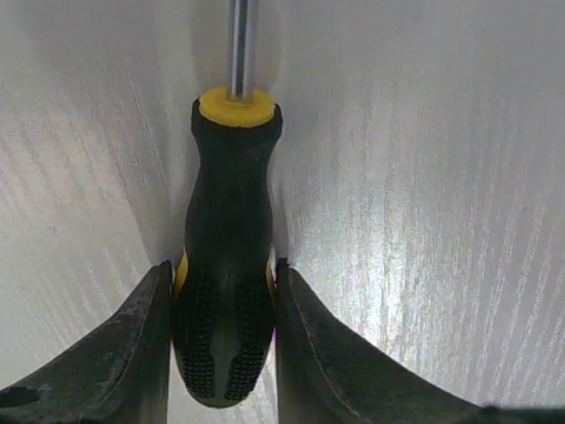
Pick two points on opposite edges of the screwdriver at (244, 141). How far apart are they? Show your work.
Physical span ≈ 1.6 cm
Edges: (195, 140), (275, 143)
Span in the image = √((275 - 195)² + (143 - 140)²) = 80 px
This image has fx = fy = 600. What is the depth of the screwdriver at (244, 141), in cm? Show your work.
Distance from the camera = focal length · physical span / span in the image = 600 · 1.6 / 80 = 12.0 cm
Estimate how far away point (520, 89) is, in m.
0.118
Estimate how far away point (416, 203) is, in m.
0.137
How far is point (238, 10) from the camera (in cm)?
10.7
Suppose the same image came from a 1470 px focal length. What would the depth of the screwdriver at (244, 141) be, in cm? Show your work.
Distance from the camera = focal length · physical span / span in the image = 1470 · 1.6 / 80 = 29.4 cm
